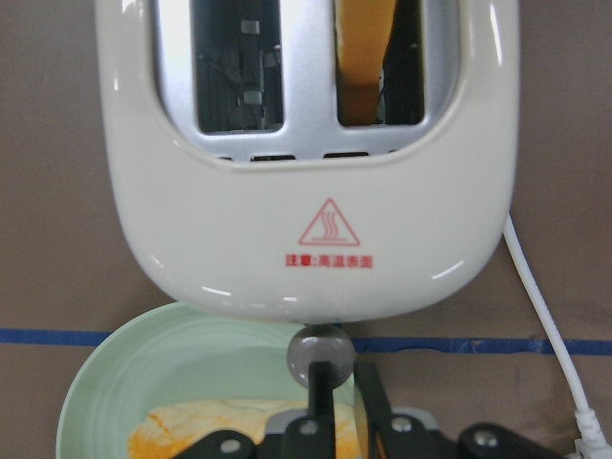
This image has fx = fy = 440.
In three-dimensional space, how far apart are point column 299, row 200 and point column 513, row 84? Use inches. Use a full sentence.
In the real scene, point column 299, row 200 and point column 513, row 84 are separated by 2.8 in, point to point.
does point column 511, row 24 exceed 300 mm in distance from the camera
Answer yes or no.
No
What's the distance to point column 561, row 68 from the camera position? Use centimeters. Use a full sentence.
Point column 561, row 68 sits 27.7 cm from the camera.
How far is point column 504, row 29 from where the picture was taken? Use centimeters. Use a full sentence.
The camera sees point column 504, row 29 at a depth of 12.9 cm.
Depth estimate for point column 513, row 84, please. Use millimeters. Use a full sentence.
Point column 513, row 84 appears at a camera distance of 131 mm.
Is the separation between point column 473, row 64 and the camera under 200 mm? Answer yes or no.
Yes
